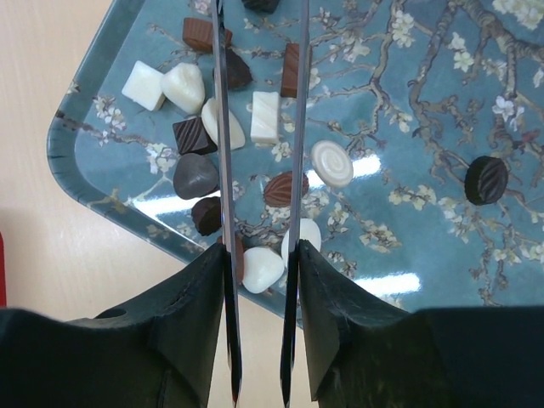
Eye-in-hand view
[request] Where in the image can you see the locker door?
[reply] Locker door not found.
[request] Give me the range from the camera to pixel (261, 127).
[reply] 23.8 centimeters.
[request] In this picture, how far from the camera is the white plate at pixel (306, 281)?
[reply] No white plate in view.
[request] Compute the depth of the blue floral tray at pixel (408, 171) in camera coordinates.
[reply] 24.9 centimeters.
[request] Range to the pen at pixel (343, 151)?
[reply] Pen not found.
[request] Next, the distance between pixel (329, 148) and pixel (89, 103).
[reply] 18.6 centimeters.
